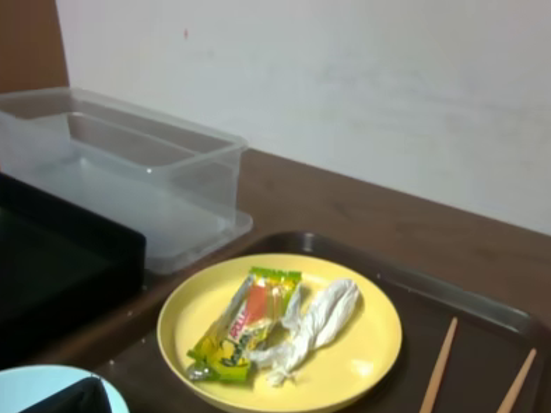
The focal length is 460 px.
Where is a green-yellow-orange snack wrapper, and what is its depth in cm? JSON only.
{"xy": [242, 326], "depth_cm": 36.0}
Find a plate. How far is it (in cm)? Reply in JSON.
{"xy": [348, 364], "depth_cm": 33.8}
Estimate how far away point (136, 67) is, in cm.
83.3
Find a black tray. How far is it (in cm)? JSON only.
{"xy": [10, 265], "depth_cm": 41.1}
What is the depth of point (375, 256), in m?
0.463
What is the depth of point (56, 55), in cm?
91.0
